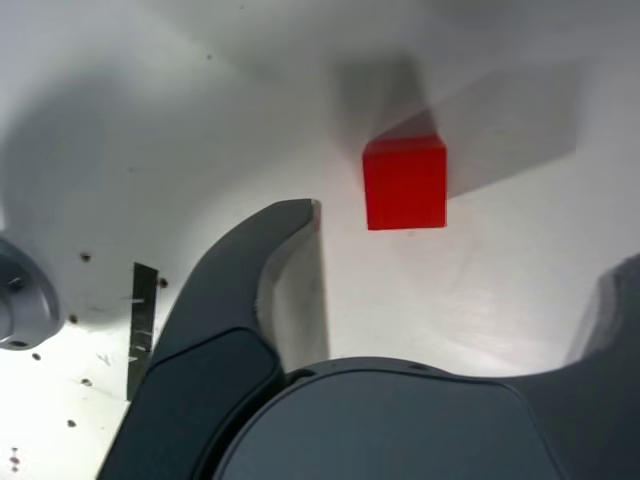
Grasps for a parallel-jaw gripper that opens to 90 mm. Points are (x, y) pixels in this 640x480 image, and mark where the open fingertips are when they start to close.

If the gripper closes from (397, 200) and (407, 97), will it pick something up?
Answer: No

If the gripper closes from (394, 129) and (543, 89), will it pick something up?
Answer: No

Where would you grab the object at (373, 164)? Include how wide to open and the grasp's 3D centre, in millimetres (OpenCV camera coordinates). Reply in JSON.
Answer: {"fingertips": [[348, 182], [461, 172]], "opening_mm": 62, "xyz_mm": [48, -35, 219]}

